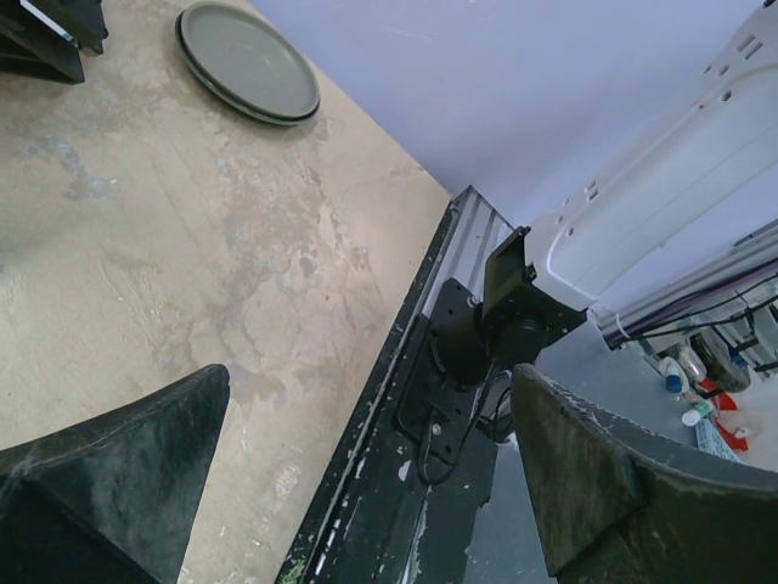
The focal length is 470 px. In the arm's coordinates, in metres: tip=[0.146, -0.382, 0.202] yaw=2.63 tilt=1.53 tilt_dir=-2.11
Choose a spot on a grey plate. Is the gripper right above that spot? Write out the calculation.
Grey plate: at (249, 61)
Spot straight below the gripper: (185, 510)
Gap right in the picture ≈ -0.060 m (as if seen from straight overhead; perspective puts the point's pixel right of the landing spot)
Gap up in the picture ≈ 0.411 m
Picture right, in the arm's axes = (cos(yaw), sin(yaw)) = (cos(2.63), sin(2.63)) = (-0.872, 0.490)
Picture up, in the arm's axes = (-sin(yaw), cos(yaw)) = (-0.490, -0.872)
Move = gap right × picture right + gap up × picture up = -0.060 × (-0.872, 0.490) + 0.411 × (-0.490, -0.872) = (-0.149, -0.388) m
New position = tip + move = (0.146, -0.382) + (-0.149, -0.388) = (-0.003, -0.770) m
Length of the move = √((-0.149)² + (-0.388)²) = 0.416 m
Lined up (within 0.02 m)? 0.416 ≥ 0.02, so no
